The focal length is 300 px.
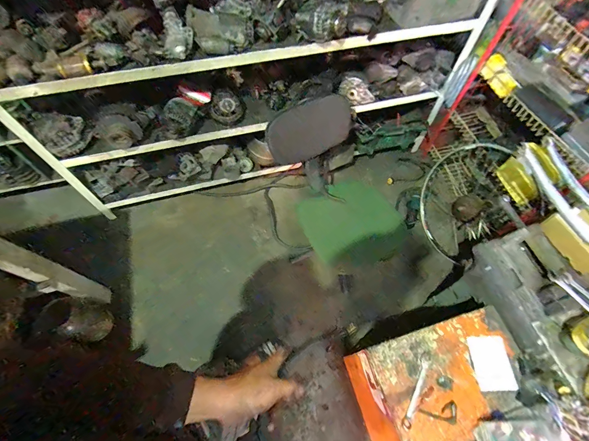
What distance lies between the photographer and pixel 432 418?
75.7 cm

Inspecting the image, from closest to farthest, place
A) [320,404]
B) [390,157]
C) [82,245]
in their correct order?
1. [320,404]
2. [82,245]
3. [390,157]

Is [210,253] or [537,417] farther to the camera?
[210,253]

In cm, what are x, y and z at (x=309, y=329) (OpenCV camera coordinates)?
(6.3, 47.1, 128.2)

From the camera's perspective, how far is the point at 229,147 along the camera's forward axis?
54.04 inches

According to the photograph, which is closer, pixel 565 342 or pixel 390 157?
pixel 565 342

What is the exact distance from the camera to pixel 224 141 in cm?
134.2

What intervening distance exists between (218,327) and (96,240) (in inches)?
29.52

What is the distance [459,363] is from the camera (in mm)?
811

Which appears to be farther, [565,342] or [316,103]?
[316,103]

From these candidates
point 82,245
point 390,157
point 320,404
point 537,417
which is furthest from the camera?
point 390,157

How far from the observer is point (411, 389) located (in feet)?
2.585

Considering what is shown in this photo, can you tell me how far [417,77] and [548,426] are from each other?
1242mm

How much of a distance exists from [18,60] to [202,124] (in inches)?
20.55

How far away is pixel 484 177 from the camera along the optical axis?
125.6 centimetres

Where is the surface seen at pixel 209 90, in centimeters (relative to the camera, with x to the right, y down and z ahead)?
(-33.9, -51.9, 119.7)

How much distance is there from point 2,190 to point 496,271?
1.897m

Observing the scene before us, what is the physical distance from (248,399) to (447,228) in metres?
1.324

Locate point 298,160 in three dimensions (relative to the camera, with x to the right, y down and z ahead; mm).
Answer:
(20, -291, 1433)

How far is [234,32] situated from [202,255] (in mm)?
923

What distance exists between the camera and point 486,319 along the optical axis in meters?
0.877

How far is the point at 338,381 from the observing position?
1.145m

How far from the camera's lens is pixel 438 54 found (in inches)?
46.90
